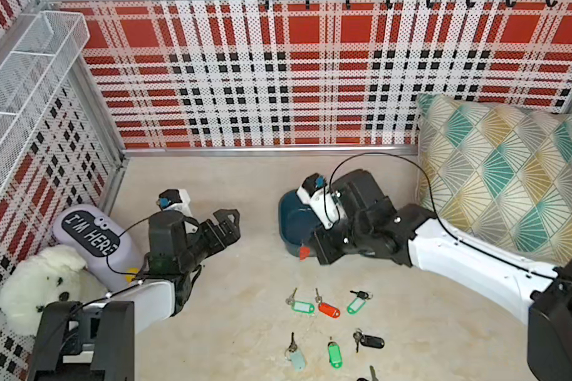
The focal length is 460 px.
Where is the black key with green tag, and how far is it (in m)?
(356, 304), 0.954 m
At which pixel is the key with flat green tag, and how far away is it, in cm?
(306, 307), 94.8 cm
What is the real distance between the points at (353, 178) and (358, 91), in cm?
52.6
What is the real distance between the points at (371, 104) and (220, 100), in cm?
39.0
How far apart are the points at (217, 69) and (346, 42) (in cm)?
31.4
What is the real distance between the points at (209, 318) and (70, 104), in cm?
59.8
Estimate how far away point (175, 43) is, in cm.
103.4
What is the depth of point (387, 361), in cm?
87.7
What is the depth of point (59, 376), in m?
0.469
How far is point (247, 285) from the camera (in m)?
0.987
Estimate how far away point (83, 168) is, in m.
1.124
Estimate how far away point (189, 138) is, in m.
1.263
